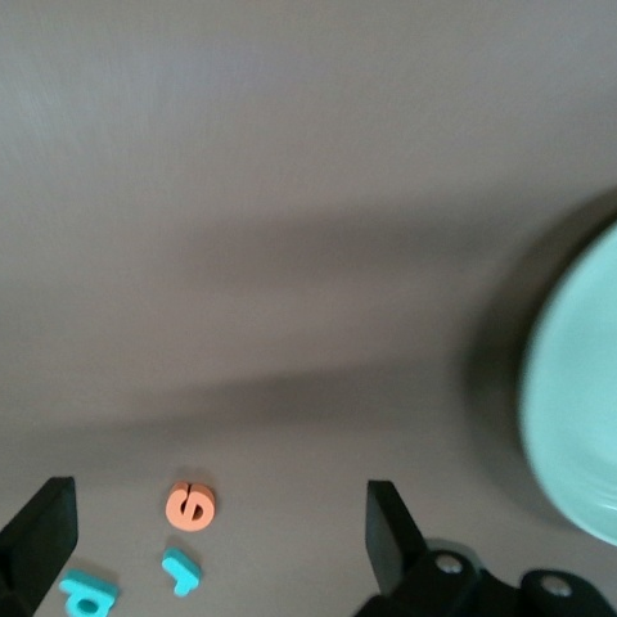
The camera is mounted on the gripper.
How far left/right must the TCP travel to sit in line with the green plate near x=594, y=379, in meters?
0.179 meters right.
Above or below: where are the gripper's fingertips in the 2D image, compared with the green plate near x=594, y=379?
Below.
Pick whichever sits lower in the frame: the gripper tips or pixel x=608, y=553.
Pixel x=608, y=553.
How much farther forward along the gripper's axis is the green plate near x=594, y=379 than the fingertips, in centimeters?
Roughly 8.3 centimeters.
